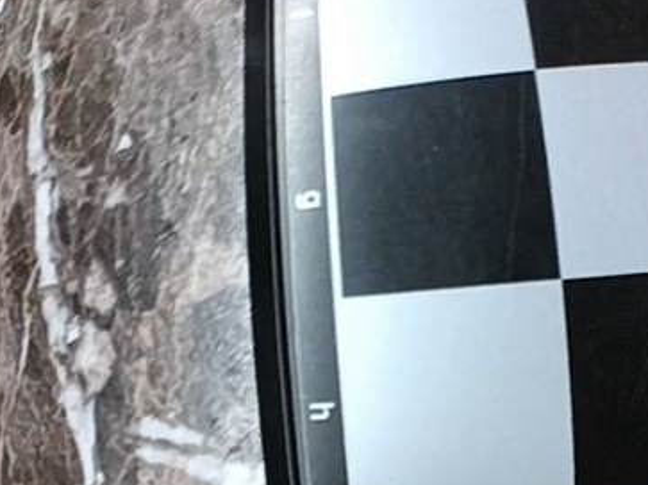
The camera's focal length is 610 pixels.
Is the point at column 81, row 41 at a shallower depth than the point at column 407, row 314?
No
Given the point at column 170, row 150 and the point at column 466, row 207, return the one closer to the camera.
The point at column 466, row 207 is nearer the lens.
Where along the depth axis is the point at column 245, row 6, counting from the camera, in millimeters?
Approximately 119 mm.
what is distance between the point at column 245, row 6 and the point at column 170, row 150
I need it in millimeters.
33 mm
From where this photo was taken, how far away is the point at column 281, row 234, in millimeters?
Around 110 mm.
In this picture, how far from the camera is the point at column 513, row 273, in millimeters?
Roughly 95 mm from the viewpoint.
